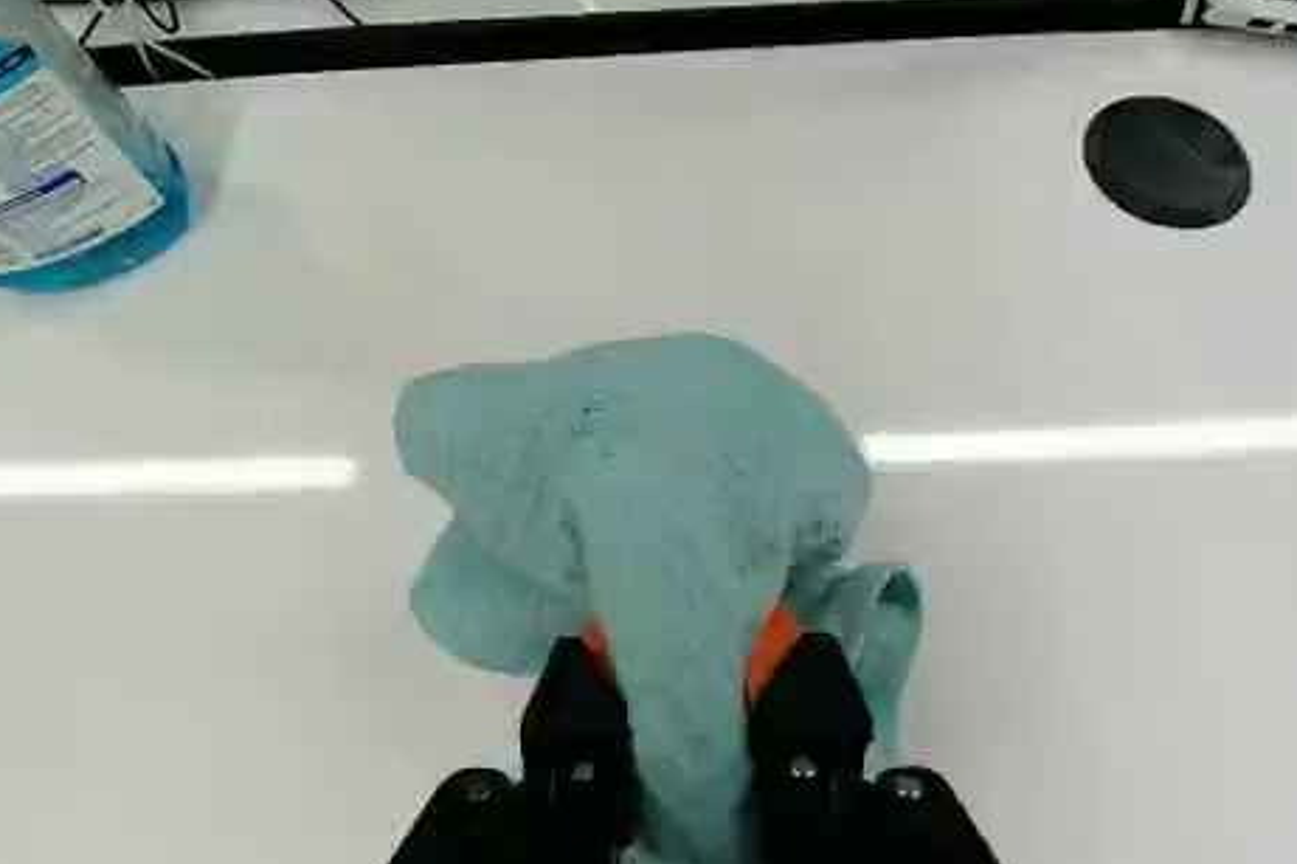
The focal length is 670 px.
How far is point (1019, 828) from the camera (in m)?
0.257
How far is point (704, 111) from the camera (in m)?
0.369
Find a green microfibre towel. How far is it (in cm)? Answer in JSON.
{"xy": [656, 491], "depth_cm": 11.9}
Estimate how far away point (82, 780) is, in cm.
26.3
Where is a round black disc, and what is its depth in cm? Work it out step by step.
Location: (1163, 159)
Edge pixels: (1087, 161), (1247, 161)
Span in pixels = 1247 - 1087 = 160 px
True span: about 8.9 cm
Depth = focal length * true span / span in pixels = 670 * 8.9 / 160 = 37.3 cm
